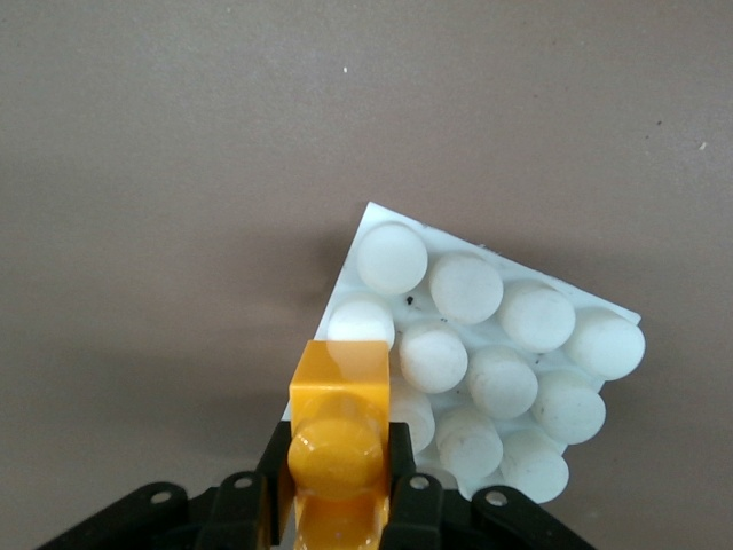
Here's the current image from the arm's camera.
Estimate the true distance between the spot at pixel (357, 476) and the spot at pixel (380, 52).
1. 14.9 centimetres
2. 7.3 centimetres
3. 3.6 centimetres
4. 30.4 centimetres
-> 1
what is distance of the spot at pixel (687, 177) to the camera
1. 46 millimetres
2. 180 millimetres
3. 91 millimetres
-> 2
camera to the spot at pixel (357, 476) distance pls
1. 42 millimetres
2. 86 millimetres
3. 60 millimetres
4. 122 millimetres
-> 4
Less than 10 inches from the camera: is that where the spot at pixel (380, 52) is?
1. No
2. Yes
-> 2
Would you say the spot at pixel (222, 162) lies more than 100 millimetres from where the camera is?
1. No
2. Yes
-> 2
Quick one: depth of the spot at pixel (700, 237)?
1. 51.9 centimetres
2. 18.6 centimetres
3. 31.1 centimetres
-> 2
